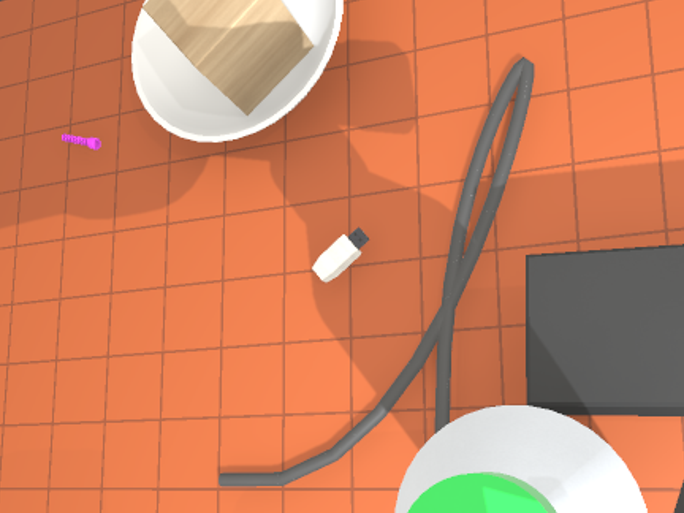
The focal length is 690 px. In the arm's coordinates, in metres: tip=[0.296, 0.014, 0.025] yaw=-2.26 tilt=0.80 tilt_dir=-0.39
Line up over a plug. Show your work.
Plug: at (339, 255)
Spot straight below the gripper: (424, 492)
Offset right in the image ~ -0.070 m
Offset up in the image ~ 0.099 m
Image right, in the arm's axes = (cos(yaw), sin(yaw)) = (cos(-2.26), sin(-2.26)) = (-0.636, -0.772)
Image up, in the arm's axes = (-sin(yaw), cos(yaw)) = (0.772, -0.636)
Move = offset right * image right + offset up * image up = -0.070 * (-0.636, -0.772) + 0.099 * (0.772, -0.636) = (0.121, -0.009) m
New position = tip + move = (0.296, 0.014) + (0.121, -0.009) = (0.417, 0.005) m
Distance to move = sqrt(0.121**2 + (-0.009)**2) = 0.121 m
Lined up to begin with (within 0.02 m)? 0.121 >= 0.02, so no
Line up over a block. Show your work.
Block: at (672, 330)
Spot straight below the gripper: (424, 492)
Offset right in the image ~ 0.061 m
Offset up in the image ~ 0.047 m
Image right, in the arm's axes = (cos(yaw), sin(yaw)) = (cos(-2.26), sin(-2.26)) = (-0.636, -0.772)
Image up, in the arm's axes = (-sin(yaw), cos(yaw)) = (0.772, -0.636)
Move = offset right * image right + offset up * image up = 0.061 * (-0.636, -0.772) + 0.047 * (0.772, -0.636) = (-0.003, -0.077) m
New position = tip + move = (0.296, 0.014) + (-0.003, -0.077) = (0.293, -0.063) m
Distance to move = sqrt((-0.003)**2 + (-0.077)**2) = 0.077 m
Lined up to begin with (within 0.02 m)? 0.077 >= 0.02, so no
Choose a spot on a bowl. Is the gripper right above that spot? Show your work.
Bowl: at (198, 98)
Spot straight below the gripper: (424, 492)
Offset right in the image ~ -0.148 m
Offset up in the image ~ 0.193 m
Image right, in the arm's axes = (cos(yaw), sin(yaw)) = (cos(-2.26), sin(-2.26)) = (-0.636, -0.772)
Image up, in the arm's axes = (-sin(yaw), cos(yaw)) = (0.772, -0.636)
Move = offset right * image right + offset up * image up = -0.148 * (-0.636, -0.772) + 0.193 * (0.772, -0.636) = (0.243, -0.008) m
New position = tip + move = (0.296, 0.014) + (0.243, -0.008) = (0.539, 0.006) m
Distance to move = sqrt(0.243**2 + (-0.008)**2) = 0.243 m
Lined up (within 0.02 m)? 0.243 >= 0.02, so no
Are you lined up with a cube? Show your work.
Cube: at (230, 30)
Spot straight below the gripper: (424, 492)
Offset right in the image ~ -0.102 m
Offset up in the image ~ 0.190 m
Image right, in the arm's axes = (cos(yaw), sin(yaw)) = (cos(-2.26), sin(-2.26)) = (-0.636, -0.772)
Image up, in the arm's axes = (-sin(yaw), cos(yaw)) = (0.772, -0.636)
Move = offset right * image right + offset up * image up = -0.102 * (-0.636, -0.772) + 0.190 * (0.772, -0.636) = (0.212, -0.042) m
New position = tip + move = (0.296, 0.014) + (0.212, -0.042) = (0.508, -0.028) m
Distance to move = sqrt(0.212**2 + (-0.042)**2) = 0.216 m
Lined up (within 0.02 m)? 0.216 >= 0.02, so no
